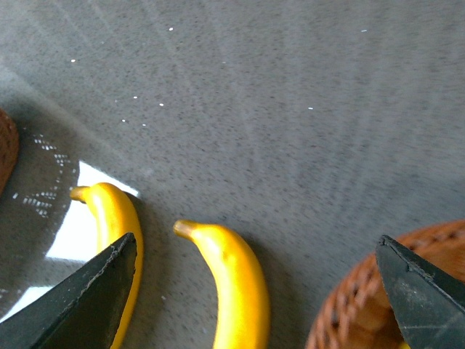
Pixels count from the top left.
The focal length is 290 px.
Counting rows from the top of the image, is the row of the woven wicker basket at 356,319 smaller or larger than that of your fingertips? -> larger
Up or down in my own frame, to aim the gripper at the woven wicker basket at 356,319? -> down
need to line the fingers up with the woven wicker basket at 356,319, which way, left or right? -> right
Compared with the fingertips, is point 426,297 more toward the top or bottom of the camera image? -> bottom
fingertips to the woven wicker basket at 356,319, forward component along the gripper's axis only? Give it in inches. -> about 1.0 inches
